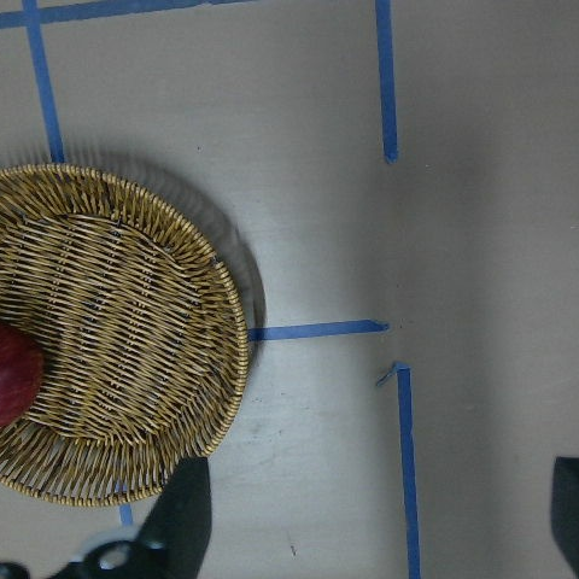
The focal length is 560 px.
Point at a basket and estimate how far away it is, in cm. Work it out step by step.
Location: (66, 252)
Endpoints: (91, 169), (91, 506)
Span in the image = 506 - 169 = 337 px
True span: about 24.7 cm
Depth = focal length * true span / span in the image = 560 * 24.7 / 337 = 41.0 cm
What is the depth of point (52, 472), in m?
0.43
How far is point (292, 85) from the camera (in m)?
0.38
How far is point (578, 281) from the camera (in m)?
0.41
